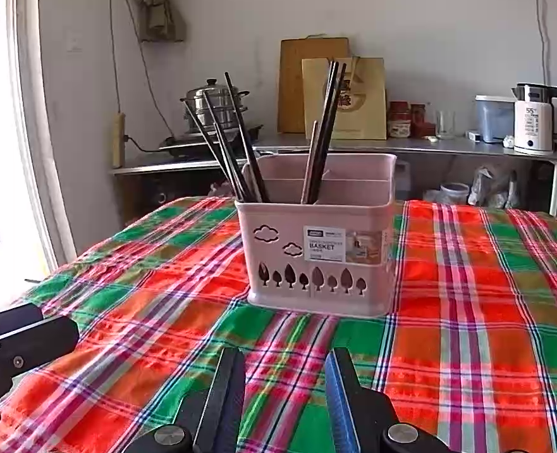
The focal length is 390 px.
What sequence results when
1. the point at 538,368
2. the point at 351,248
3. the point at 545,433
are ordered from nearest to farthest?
the point at 545,433
the point at 538,368
the point at 351,248

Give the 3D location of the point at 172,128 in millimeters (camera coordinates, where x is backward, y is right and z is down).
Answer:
(-1905, -537, -506)

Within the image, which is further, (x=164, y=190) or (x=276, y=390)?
(x=164, y=190)

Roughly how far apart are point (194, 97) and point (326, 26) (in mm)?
670

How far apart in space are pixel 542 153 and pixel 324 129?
1.090 m

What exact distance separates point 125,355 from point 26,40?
1441 mm

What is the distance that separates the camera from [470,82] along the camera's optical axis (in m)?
1.456

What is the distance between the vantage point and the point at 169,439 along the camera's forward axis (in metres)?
0.071

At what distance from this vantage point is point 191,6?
1.707 metres

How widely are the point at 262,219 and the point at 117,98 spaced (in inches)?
58.63

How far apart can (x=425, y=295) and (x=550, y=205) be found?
1.124 metres

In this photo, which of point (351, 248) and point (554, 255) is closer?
point (351, 248)

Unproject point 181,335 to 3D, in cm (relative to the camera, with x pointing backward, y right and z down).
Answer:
(-35.5, -9.4, 10.3)

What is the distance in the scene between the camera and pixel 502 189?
1.423m

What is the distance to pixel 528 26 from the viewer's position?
1.278 meters

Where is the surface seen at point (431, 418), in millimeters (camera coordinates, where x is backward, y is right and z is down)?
(-228, 105, 129)

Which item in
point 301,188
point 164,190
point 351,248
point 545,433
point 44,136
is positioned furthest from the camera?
point 164,190

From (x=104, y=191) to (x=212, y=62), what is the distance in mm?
811

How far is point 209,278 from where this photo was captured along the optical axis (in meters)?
0.450

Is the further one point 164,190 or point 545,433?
point 164,190

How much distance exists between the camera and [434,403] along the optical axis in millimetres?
240

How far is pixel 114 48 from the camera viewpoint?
148.5 centimetres

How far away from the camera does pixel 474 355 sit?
0.280 m
